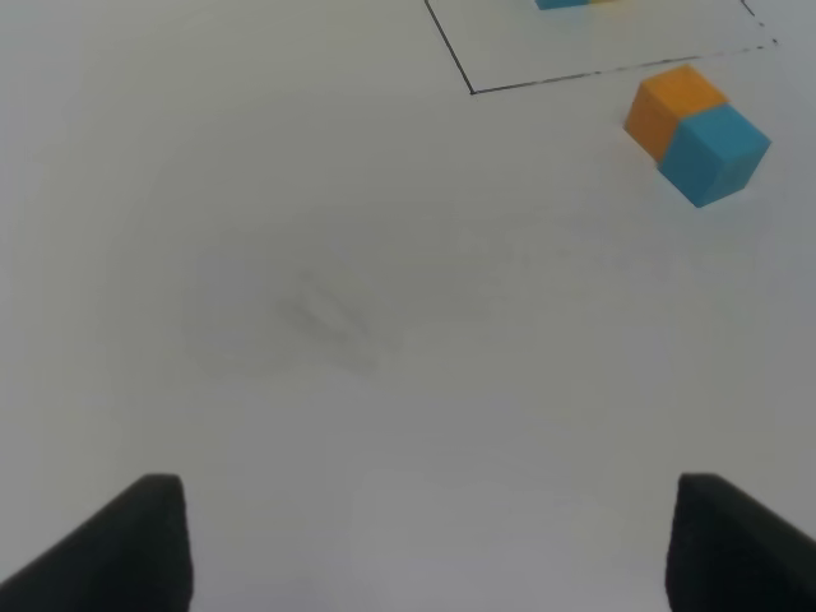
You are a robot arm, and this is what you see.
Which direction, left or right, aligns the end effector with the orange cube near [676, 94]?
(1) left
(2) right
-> 2
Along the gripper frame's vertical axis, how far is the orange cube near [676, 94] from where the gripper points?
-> up by 1.1 cm
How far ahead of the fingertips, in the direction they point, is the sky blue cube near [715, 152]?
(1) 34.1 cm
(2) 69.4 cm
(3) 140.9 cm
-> 1
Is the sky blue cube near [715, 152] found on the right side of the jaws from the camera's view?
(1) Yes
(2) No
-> 1
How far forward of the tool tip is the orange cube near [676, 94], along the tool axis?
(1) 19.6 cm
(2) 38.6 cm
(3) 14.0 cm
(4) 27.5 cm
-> 2
